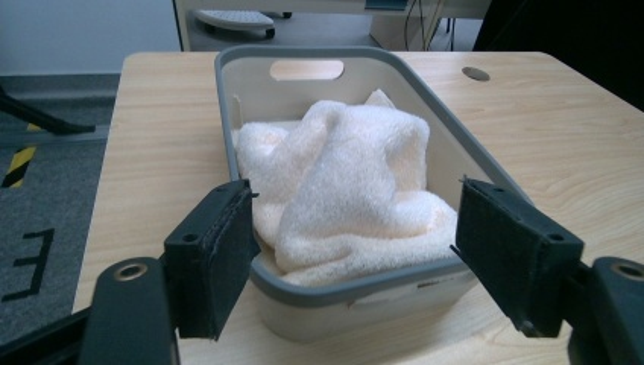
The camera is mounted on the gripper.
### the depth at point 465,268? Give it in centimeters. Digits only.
18.9

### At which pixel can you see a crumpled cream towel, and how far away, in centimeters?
350,183, 18.6 centimetres

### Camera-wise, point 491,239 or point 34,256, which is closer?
point 491,239

